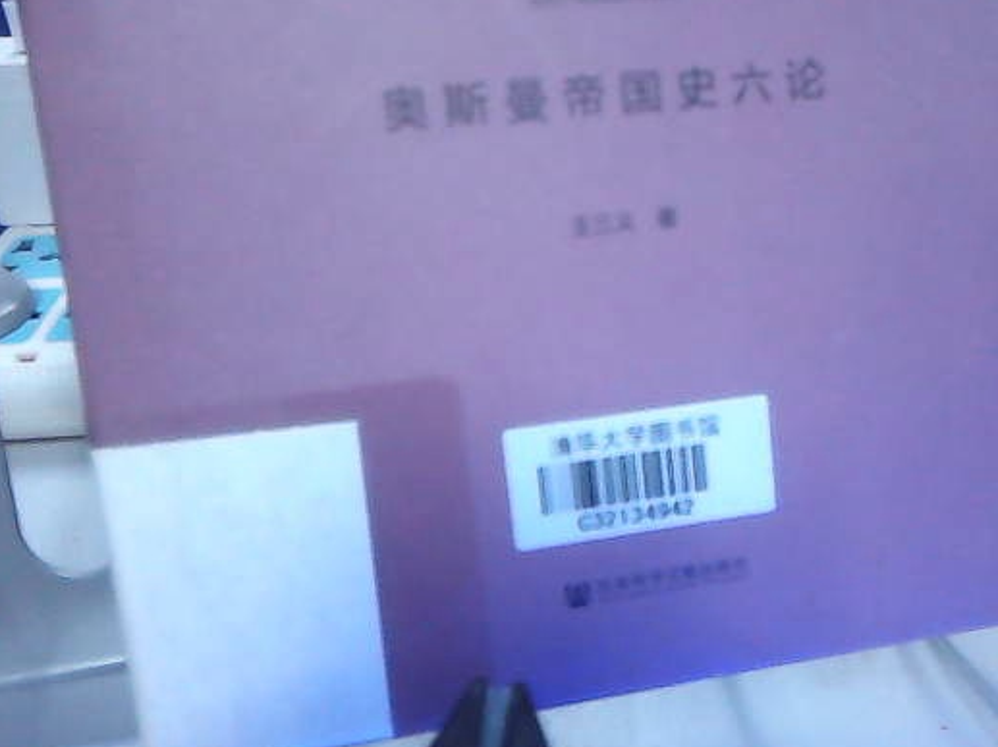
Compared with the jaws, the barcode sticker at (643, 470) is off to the right.
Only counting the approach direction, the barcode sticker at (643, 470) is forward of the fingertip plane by 1.4 in.
